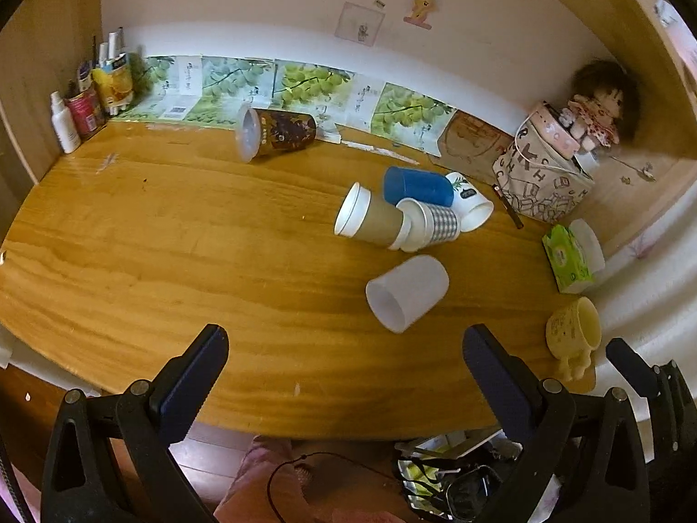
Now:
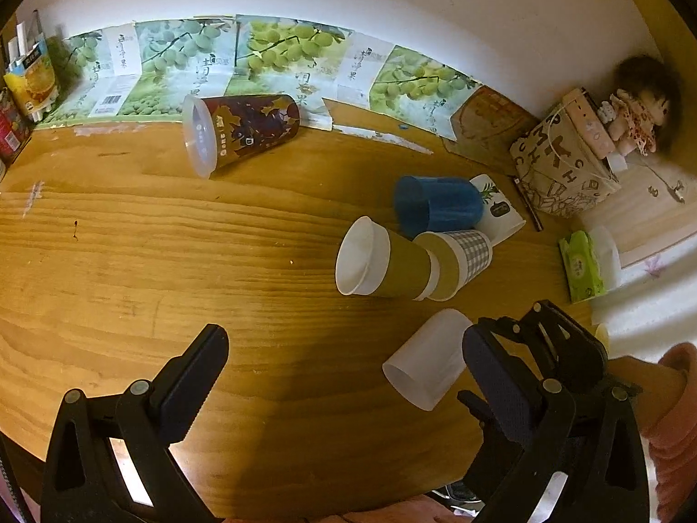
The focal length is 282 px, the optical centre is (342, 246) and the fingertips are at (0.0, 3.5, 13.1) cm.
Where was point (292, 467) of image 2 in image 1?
[282, 374]
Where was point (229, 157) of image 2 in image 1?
[267, 146]
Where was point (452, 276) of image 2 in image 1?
[420, 233]
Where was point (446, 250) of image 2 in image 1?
[418, 214]
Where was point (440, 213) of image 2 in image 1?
[414, 190]
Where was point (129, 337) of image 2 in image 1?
[173, 252]
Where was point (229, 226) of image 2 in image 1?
[261, 192]
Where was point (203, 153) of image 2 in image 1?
[249, 143]
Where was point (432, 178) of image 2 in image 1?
[410, 169]
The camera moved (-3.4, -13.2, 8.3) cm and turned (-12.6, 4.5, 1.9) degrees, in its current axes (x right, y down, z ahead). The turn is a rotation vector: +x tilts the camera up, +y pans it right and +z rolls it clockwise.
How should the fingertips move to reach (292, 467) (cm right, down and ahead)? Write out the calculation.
Match in image 1: (282, 374)
Lens distortion: too large to triangulate
Depth ~ 19.8 cm
Right of the camera ~ -4.7 cm
Down from the camera ~ 20.6 cm
From the fingertips = (right, down, depth) - fingertips = (-4.7, 20.6, 19.8) - (0.0, 3.5, 13.1) = (-4.7, 17.1, 6.7) cm
Between the fingers? no
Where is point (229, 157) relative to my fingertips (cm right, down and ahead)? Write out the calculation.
Match in image 1: (267, 146)
Lens distortion: small
With the camera's turn undone = (267, 146) rotated by (12.6, -4.5, -1.9) degrees = (228, 68)
Parallax in y = 68 - 157 = -89 px
Pixels from centre = 68 - 246 = -178 px
Depth = (focal length * move down - pixels from centre * move ahead) / parallax = (282 * (-13.2) - (-178) * 8.3) / (-89) = (-3722.4 - (-1477.4)) / (-89) = -2245 / (-89) = 25.2 cm
Right of the camera ~ -11.1 cm
Down from the camera ~ -8.7 cm
From the fingertips = (right, down, depth) - fingertips = (-11.1, -8.7, 25.2) - (0.0, 3.5, 13.1) = (-11.1, -12.2, 12.1) cm
Between the fingers? no
